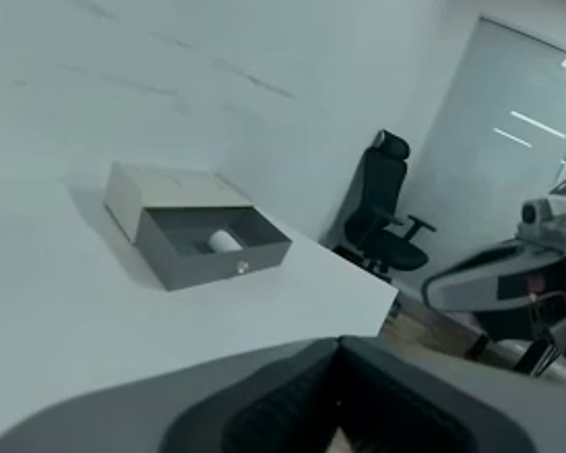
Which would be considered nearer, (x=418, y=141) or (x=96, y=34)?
(x=96, y=34)

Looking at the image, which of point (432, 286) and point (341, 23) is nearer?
point (432, 286)

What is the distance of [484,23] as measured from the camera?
176.1 centimetres

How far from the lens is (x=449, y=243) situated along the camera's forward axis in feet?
7.21

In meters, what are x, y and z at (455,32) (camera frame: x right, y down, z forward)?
(1.295, -1.493, 1.876)

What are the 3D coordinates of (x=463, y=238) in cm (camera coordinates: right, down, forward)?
(137.1, 12.2, 214.0)

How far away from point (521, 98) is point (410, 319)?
74.75 inches

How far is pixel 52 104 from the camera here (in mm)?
440

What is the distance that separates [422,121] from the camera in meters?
2.13

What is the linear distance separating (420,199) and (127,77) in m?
2.20

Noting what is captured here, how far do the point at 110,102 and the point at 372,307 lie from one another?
613 mm

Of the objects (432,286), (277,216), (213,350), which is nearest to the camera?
(432,286)

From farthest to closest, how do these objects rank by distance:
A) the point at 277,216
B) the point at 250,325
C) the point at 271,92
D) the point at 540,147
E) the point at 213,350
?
the point at 540,147
the point at 277,216
the point at 271,92
the point at 250,325
the point at 213,350

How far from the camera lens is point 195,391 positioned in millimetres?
77

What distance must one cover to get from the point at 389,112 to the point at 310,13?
51.50 inches

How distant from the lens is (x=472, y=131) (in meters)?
1.98

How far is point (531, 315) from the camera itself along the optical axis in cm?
19.6

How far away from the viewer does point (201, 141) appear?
30.66 inches

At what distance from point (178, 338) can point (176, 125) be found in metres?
0.50

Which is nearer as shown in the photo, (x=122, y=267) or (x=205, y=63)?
(x=122, y=267)

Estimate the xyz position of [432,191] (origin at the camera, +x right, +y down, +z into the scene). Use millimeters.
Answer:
(1146, -257, 2201)

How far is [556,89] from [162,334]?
2.70 m

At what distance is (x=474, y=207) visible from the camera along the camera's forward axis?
2066mm
